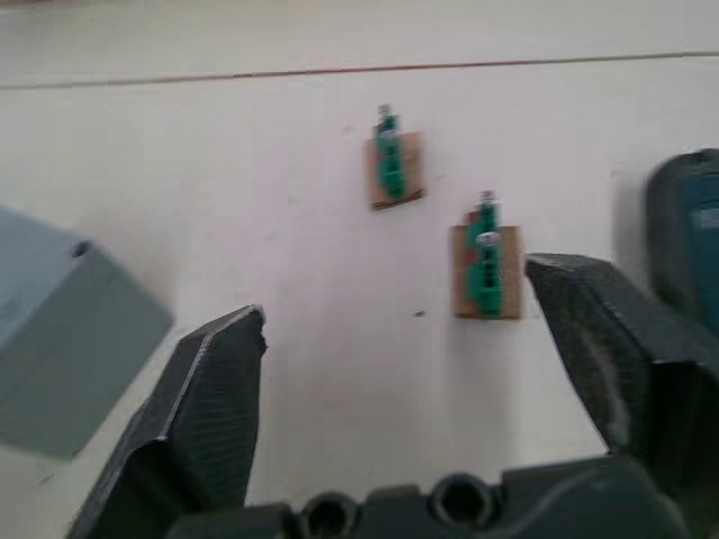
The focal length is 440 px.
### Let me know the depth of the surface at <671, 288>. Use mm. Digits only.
148

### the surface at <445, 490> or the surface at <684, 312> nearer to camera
surface at <445, 490>

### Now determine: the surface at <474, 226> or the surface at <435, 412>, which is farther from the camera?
surface at <474, 226>

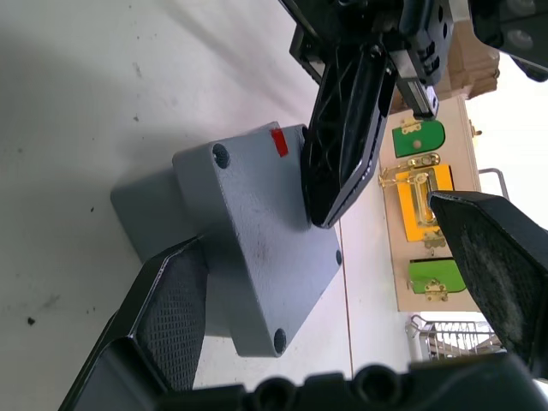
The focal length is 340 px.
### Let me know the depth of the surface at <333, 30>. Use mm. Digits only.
129

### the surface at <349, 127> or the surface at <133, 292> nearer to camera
surface at <133, 292>

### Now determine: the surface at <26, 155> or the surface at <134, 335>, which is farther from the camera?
surface at <26, 155>

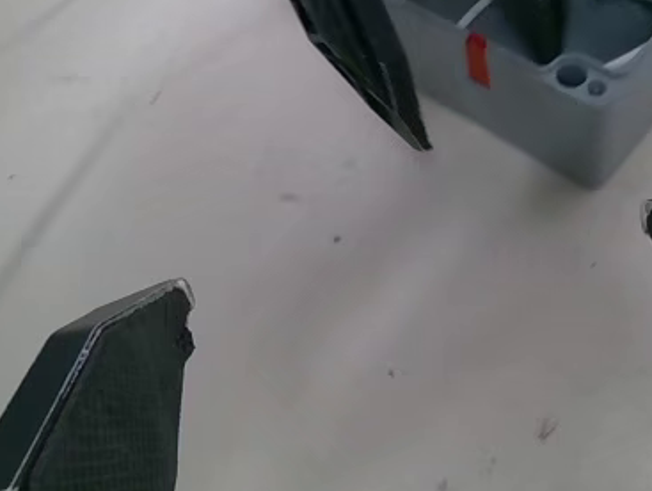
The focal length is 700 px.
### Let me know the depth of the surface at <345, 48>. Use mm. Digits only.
173

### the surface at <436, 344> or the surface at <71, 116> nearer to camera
surface at <436, 344>

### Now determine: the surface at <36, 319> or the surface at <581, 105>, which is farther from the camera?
surface at <36, 319>

